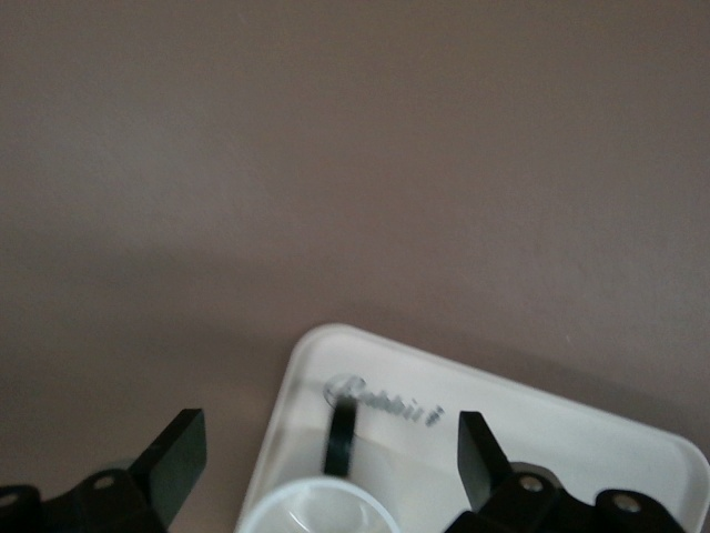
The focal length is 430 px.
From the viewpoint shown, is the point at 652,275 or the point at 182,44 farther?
the point at 182,44

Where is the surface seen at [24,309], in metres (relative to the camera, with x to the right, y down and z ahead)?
(-0.260, 0.030, 0.331)

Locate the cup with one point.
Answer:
(320,510)

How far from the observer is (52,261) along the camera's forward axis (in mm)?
330

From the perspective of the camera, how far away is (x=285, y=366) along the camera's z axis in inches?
12.57

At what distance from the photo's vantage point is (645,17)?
1.001ft

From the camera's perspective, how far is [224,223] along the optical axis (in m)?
0.32

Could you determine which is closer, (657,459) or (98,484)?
(98,484)

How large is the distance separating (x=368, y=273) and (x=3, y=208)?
28.9 cm

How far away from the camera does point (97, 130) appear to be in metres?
0.33

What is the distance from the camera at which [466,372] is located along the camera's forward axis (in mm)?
308

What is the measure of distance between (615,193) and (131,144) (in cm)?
36.1

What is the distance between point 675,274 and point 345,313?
237 millimetres

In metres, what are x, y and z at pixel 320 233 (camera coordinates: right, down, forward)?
(-0.028, -0.028, 0.318)

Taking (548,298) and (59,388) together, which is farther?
(59,388)

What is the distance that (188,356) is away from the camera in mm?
324

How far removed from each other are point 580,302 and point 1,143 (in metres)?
0.46

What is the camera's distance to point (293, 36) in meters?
0.32
